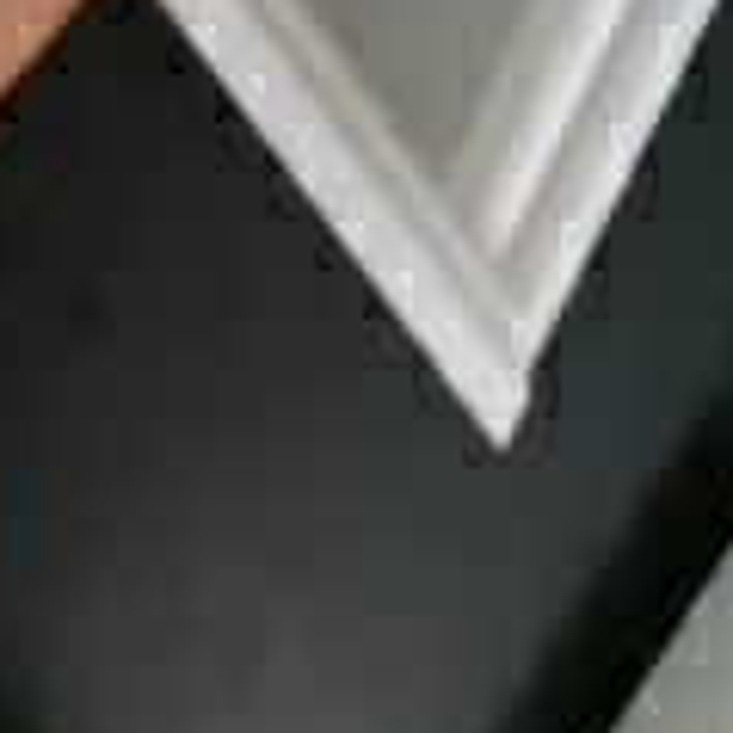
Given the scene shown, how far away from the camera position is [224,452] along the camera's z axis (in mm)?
199

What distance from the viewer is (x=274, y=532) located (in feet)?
0.669

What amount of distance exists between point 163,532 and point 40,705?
3.5 centimetres

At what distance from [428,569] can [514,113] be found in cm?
5.8

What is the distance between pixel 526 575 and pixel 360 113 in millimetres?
81

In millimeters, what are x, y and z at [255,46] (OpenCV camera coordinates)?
(-17, -28, 150)

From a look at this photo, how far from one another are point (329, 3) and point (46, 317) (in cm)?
6.6

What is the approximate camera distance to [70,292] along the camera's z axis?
0.189m

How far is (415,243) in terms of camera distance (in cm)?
16.1

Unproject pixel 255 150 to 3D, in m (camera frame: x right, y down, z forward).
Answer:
(-0.022, -0.024, 0.190)

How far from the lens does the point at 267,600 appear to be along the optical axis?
206 mm

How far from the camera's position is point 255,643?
0.680ft

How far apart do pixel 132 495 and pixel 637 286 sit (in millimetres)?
107

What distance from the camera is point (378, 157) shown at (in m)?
0.160

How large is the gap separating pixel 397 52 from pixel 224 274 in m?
0.042

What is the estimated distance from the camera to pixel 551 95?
0.182 m

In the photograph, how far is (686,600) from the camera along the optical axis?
0.221m

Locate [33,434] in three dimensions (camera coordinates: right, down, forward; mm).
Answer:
(-68, 8, 193)
